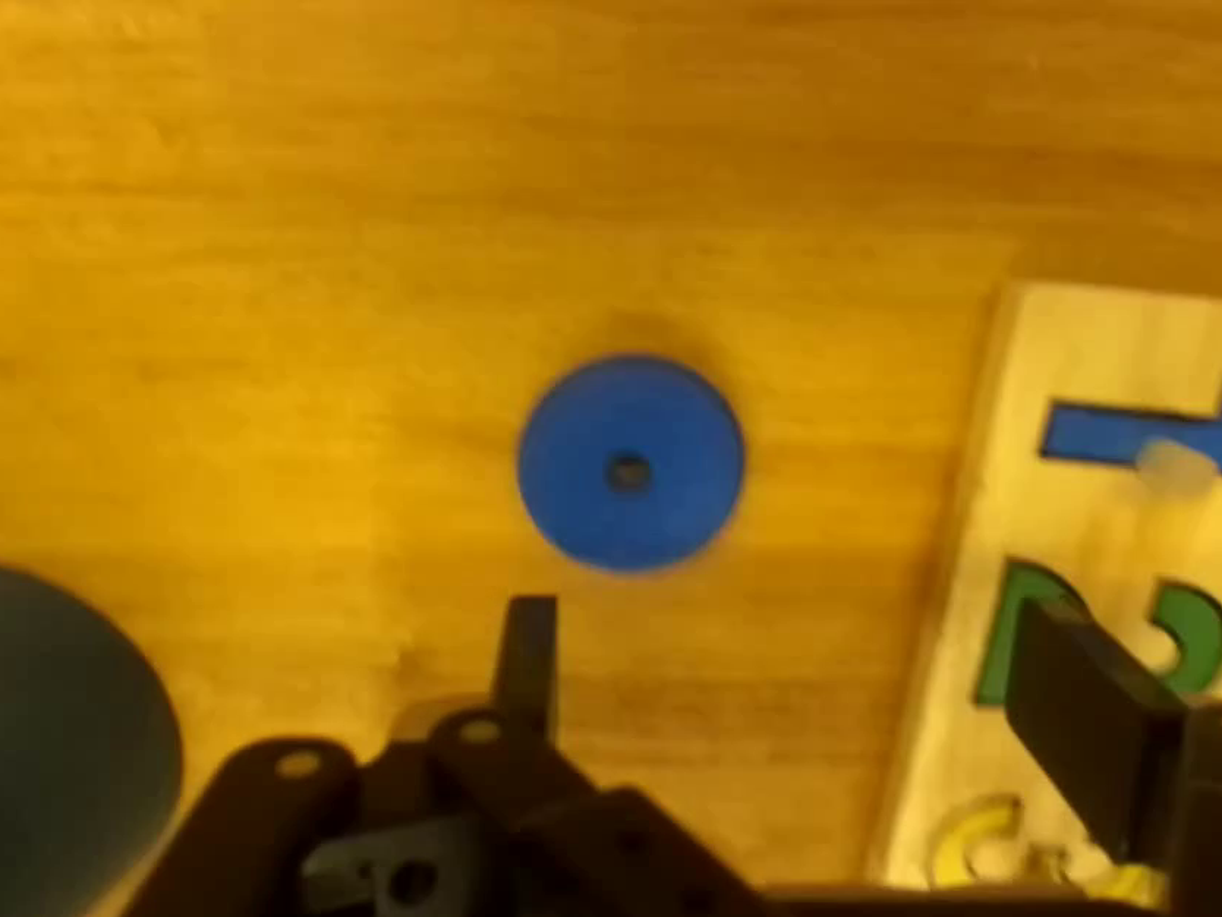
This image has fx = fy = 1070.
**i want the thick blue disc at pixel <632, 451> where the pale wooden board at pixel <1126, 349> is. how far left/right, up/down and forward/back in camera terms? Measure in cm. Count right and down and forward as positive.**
[+8.0, -1.6, -0.7]

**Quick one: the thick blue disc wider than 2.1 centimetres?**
Yes.

